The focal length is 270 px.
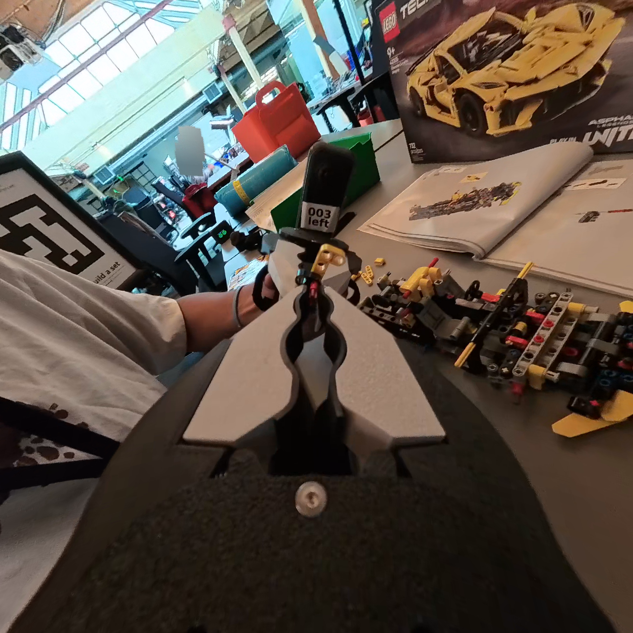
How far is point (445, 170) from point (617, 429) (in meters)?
0.485

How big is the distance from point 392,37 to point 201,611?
26.84 inches

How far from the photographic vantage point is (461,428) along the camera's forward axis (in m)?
0.066

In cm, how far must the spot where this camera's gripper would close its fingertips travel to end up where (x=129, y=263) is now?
68.6

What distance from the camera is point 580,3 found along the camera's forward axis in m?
0.270

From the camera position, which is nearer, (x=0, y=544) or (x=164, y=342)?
(x=0, y=544)

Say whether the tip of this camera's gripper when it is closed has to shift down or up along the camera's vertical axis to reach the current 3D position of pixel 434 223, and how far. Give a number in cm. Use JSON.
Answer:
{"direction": "up", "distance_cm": 12.5}

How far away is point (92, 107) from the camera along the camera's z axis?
4.612m

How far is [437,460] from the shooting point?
0.195ft

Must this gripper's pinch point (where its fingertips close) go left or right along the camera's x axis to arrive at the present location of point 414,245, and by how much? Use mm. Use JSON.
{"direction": "right", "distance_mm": 148}

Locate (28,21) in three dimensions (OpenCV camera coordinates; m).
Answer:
(-3.408, -3.490, 3.147)

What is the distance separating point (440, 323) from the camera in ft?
0.860

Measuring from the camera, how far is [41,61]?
122.99 inches

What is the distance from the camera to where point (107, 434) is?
0.244 metres

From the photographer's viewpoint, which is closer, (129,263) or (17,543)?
(17,543)

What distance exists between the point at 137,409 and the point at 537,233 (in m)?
0.477

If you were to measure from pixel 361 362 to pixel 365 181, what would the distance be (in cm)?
63.4

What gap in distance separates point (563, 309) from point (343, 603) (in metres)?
0.257

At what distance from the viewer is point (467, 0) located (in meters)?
0.342

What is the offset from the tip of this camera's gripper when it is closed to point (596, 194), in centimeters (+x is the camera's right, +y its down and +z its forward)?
(30.5, -11.8, 13.6)

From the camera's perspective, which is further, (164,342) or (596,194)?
(164,342)

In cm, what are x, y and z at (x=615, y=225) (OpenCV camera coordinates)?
(28.7, -8.8, 25.5)

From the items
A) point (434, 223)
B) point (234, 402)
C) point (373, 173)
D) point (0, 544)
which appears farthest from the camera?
point (373, 173)

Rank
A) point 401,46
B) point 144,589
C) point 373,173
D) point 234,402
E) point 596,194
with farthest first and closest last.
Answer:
point 373,173, point 401,46, point 596,194, point 234,402, point 144,589

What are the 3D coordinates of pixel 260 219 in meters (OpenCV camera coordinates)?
(-0.150, -0.259, 0.710)

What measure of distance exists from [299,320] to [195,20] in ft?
23.618

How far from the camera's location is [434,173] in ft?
1.704
